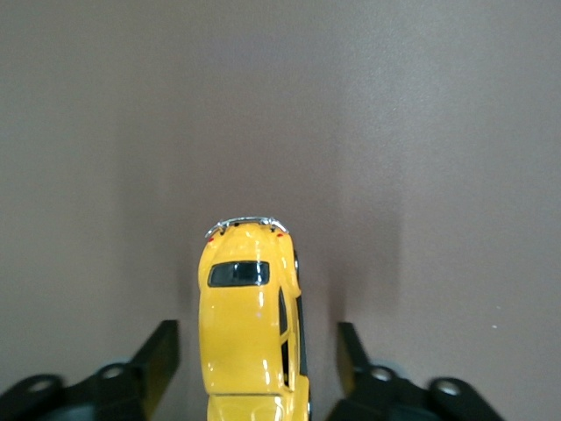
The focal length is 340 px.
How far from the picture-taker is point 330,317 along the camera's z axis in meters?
0.16

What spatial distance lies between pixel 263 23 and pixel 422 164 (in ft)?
0.35

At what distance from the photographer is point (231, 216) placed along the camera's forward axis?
0.17m

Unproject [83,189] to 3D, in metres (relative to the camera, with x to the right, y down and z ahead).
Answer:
(-0.109, -0.013, 0.184)

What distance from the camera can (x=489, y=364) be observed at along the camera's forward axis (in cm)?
15.4

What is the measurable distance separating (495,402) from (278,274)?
0.12m

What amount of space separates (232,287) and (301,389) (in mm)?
58

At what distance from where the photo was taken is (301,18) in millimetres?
169

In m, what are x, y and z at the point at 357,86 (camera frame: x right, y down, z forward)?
(0.036, -0.061, 0.165)

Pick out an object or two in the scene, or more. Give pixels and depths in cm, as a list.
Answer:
- car (250,325): 12.3 cm

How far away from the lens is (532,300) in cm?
15.2

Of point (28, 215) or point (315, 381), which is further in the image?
point (28, 215)

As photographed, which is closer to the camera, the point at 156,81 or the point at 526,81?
the point at 526,81

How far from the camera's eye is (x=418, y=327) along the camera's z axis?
15.9 centimetres

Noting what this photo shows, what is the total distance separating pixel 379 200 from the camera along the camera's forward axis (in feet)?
0.53

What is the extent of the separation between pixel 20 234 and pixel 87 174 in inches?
2.09

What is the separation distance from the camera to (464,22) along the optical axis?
158mm
